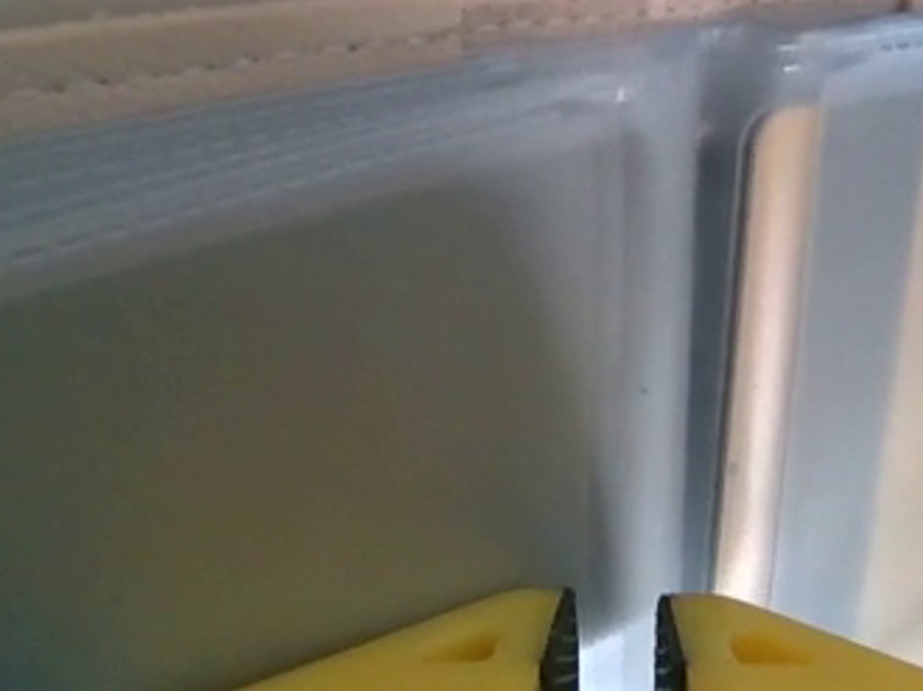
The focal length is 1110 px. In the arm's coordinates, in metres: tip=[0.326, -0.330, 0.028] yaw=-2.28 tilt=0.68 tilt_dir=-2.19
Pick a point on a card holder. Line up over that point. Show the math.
Card holder: at (130, 412)
Where the gripper would land: (594, 624)
Error right in the picture: about -0.033 m
Error up in the picture: about 0.034 m
Picture right, in the arm's axes = (cos(yaw), sin(yaw)) = (cos(-2.28), sin(-2.28)) = (-0.651, -0.759)
Picture up, in the arm's axes = (-sin(yaw), cos(yaw)) = (0.759, -0.651)
Move = error right * picture right + error up * picture up = -0.033 * (-0.651, -0.759) + 0.034 * (0.759, -0.651) = (0.047, 0.003) m
Goal = tip + move = (0.326, -0.330) + (0.047, 0.003) = (0.373, -0.327) m
Distance to move = sqrt(0.047^2 + 0.003^2) = 0.047 m
Lined up before moving (within 0.02 m)? 0.047 >= 0.02, so no
